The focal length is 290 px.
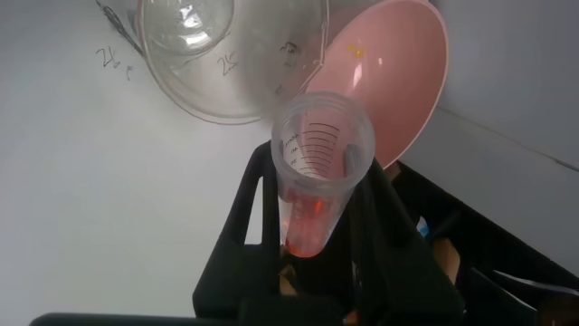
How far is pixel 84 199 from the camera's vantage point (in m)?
0.226

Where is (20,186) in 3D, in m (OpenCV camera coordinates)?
(-0.183, 0.014, 0.198)

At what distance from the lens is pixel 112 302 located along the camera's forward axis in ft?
0.971

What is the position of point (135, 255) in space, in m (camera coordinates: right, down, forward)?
(-0.146, 0.086, 0.280)

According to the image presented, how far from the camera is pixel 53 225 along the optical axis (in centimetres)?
22.4

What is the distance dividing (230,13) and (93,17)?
0.085 meters

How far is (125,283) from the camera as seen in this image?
292 millimetres

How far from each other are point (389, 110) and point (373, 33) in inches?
3.06

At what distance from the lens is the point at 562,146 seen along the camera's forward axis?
0.966 feet

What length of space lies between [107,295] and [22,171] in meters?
0.156

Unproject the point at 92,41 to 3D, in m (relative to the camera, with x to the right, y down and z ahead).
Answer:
(-0.119, -0.076, 0.177)

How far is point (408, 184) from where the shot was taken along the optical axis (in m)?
1.008

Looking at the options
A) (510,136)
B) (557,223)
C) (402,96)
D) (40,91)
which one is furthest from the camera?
(557,223)

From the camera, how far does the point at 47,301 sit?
0.842 feet

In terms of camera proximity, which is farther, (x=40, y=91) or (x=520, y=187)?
(x=520, y=187)

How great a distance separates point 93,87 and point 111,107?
0.017 meters

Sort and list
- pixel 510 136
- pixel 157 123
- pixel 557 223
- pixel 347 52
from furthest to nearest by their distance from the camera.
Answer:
pixel 557 223
pixel 510 136
pixel 347 52
pixel 157 123

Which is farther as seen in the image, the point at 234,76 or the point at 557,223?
the point at 557,223

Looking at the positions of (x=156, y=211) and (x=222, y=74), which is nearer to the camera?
(x=222, y=74)

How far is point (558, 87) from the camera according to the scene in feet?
0.840

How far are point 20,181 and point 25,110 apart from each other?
0.052m

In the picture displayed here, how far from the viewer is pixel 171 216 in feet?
0.910

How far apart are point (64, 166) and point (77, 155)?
0.011m
